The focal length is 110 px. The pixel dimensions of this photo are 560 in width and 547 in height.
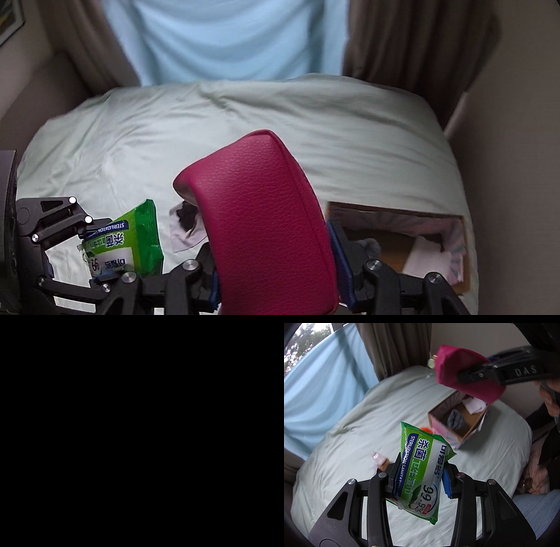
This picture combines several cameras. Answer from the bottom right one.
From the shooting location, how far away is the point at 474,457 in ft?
1.32

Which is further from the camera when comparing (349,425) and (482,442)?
(349,425)

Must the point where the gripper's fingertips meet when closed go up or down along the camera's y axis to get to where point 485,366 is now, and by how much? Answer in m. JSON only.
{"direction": "up", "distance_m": 0.092}

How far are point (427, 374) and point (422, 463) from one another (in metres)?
0.81

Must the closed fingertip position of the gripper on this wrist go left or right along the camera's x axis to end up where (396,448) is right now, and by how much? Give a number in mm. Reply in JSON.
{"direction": "left", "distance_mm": 112}

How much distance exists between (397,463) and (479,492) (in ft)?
0.24

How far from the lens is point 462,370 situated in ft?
0.36

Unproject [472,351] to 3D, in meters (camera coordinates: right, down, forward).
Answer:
(0.061, -0.093, 0.087)

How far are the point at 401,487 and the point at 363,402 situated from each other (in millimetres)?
693

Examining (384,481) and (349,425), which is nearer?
(384,481)

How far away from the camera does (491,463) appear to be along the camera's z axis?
14.68 inches

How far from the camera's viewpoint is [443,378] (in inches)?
4.78

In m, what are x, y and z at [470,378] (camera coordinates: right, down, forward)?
(0.059, -0.062, 0.104)

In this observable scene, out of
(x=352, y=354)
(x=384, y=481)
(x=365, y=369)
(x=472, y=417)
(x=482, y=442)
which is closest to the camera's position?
(x=384, y=481)

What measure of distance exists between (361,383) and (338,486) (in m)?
0.86

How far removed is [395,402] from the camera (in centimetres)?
62.6

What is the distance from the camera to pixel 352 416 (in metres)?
0.58

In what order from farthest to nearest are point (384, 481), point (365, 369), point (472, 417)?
point (365, 369) → point (472, 417) → point (384, 481)

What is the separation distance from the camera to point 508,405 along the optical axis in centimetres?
61.4

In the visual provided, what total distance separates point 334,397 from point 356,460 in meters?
0.63

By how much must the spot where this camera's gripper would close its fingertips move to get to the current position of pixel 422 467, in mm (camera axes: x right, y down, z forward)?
(2, -4, -46)

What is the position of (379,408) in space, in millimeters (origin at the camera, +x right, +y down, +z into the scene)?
(-260, -140, 616)

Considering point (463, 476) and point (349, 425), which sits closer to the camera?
point (463, 476)

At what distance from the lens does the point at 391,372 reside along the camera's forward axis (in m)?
0.75

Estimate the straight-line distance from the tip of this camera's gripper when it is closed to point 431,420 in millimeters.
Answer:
328

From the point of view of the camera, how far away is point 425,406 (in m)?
0.58

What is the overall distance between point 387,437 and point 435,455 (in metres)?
0.46
